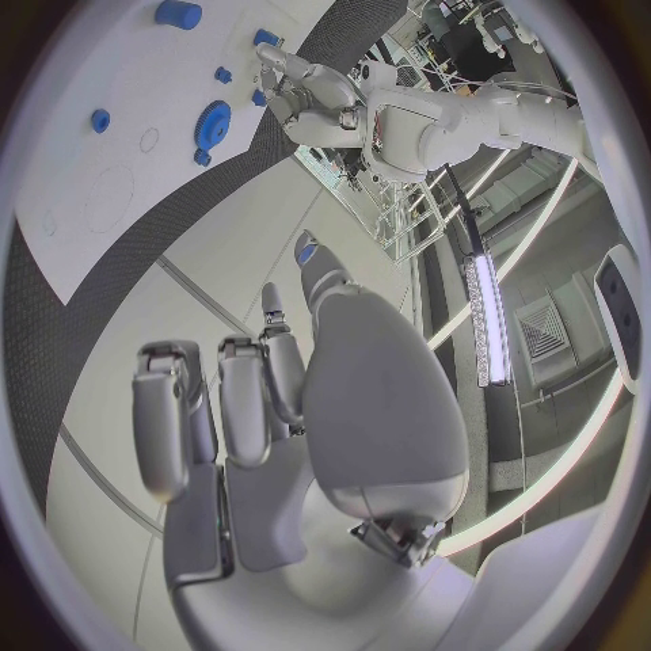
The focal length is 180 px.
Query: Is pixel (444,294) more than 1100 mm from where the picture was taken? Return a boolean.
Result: True
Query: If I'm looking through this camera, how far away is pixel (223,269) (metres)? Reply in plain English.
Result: Pixel (223,269) is at a depth of 0.943 m.
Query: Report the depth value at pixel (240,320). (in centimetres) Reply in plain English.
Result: Pixel (240,320) appears at a camera distance of 101.6 cm.
